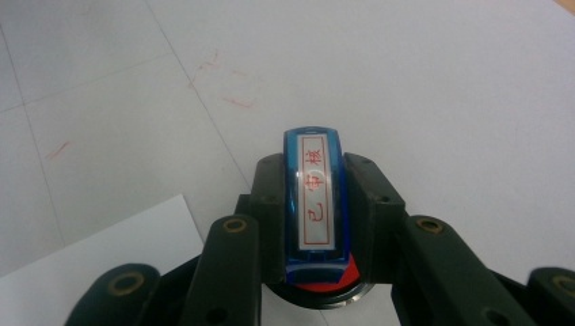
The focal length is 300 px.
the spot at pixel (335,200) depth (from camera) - 8.7 cm.
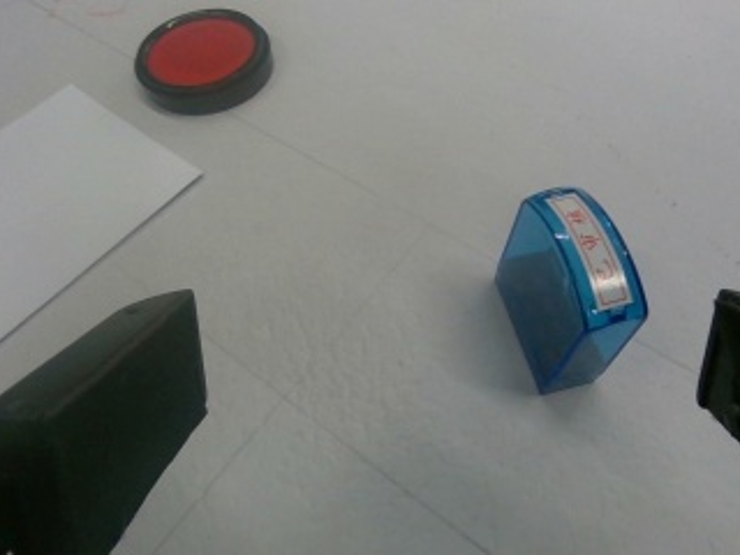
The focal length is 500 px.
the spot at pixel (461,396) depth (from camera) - 17.6 cm.
